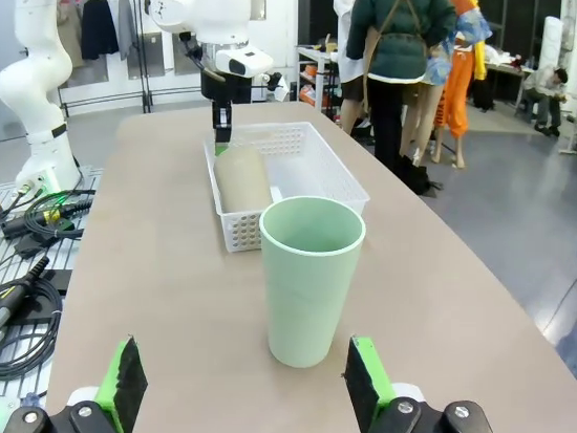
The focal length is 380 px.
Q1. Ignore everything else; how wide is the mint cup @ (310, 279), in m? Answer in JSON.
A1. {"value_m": 0.072}

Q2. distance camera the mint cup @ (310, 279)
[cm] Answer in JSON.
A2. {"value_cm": 28.9}

